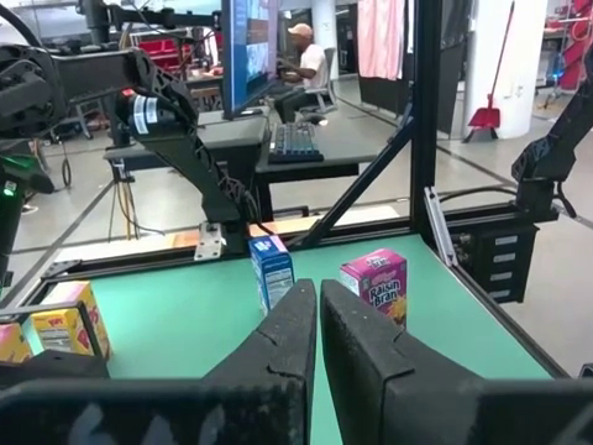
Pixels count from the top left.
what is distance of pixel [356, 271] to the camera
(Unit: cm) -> 47.6
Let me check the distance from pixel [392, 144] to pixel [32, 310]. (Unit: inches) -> 23.9
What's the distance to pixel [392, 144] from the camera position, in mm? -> 729
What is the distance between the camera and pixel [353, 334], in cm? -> 7.3
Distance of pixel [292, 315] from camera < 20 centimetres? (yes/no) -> yes
